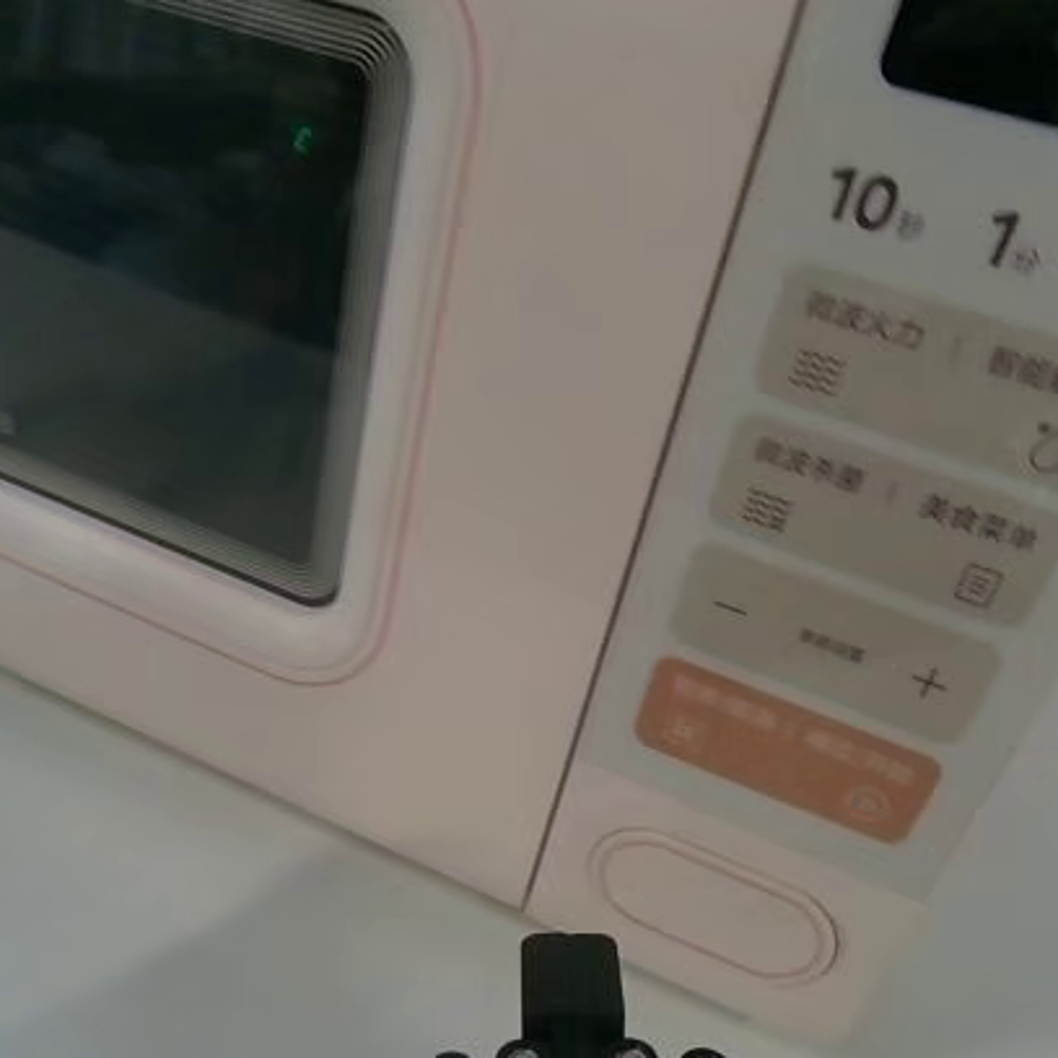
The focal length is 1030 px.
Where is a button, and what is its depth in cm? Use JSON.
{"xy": [711, 903], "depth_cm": 22.9}
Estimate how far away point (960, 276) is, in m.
0.16
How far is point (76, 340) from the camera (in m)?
0.24
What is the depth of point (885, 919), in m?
0.21
